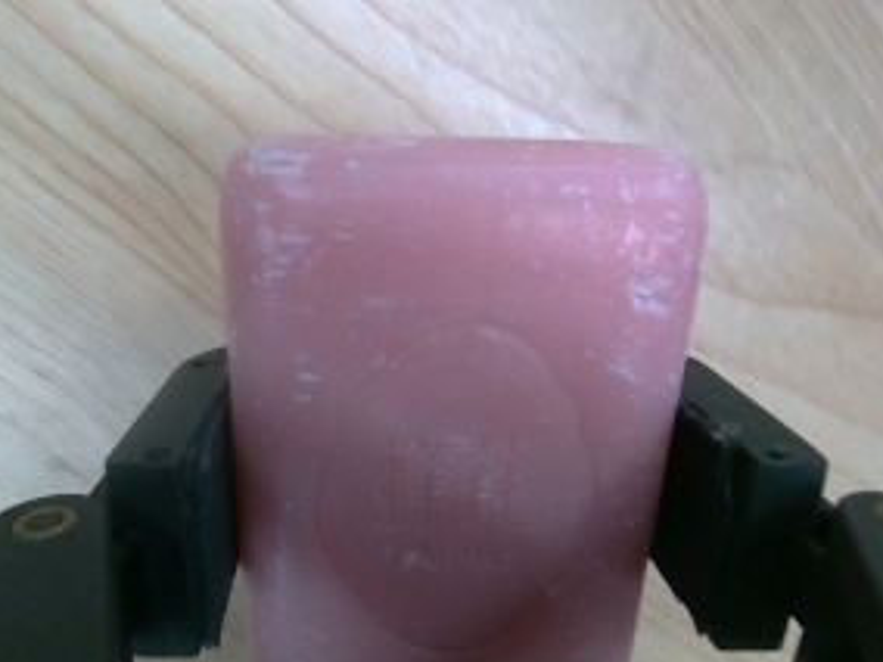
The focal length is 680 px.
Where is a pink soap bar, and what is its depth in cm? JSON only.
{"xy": [464, 271], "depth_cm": 6.2}
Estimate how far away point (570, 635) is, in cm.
7.8
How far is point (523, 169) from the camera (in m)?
0.059
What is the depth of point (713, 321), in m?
0.120
